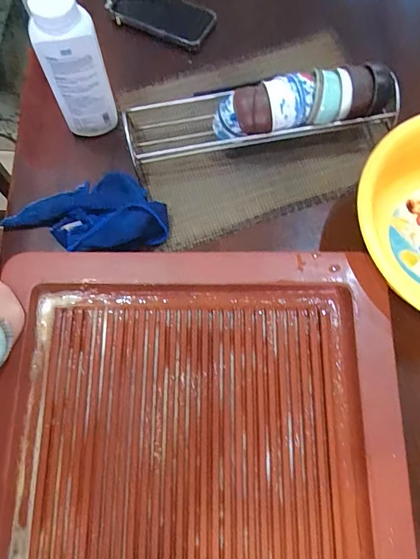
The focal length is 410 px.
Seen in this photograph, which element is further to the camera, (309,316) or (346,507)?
(309,316)

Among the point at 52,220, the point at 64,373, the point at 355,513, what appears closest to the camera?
the point at 355,513

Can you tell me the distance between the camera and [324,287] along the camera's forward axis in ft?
1.662

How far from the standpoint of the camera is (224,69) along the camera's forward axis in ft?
2.219

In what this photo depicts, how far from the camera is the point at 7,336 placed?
44.5 centimetres

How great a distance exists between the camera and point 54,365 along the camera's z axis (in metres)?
0.482

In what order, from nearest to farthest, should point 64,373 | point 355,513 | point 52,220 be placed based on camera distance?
point 355,513 → point 64,373 → point 52,220

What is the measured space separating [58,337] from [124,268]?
116 mm

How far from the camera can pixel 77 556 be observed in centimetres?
40.9

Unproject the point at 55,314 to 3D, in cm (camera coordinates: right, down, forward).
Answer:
(-19.2, 4.3, 50.4)

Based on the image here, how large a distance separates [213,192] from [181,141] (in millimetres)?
81

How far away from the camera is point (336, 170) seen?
60.8 centimetres

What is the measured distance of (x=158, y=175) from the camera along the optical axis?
2.006 feet

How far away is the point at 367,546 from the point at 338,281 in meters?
0.288

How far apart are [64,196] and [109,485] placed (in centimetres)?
38.1

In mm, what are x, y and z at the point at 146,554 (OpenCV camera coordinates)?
(-67, 287, 412)

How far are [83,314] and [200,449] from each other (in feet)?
0.698

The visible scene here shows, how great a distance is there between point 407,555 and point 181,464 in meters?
0.243

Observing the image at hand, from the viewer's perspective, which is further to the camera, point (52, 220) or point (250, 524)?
point (52, 220)

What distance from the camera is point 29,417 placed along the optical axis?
1.539ft

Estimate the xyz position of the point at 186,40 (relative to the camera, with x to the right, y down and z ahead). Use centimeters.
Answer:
(-3.7, -36.5, 65.7)

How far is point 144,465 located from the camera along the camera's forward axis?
44.3 centimetres
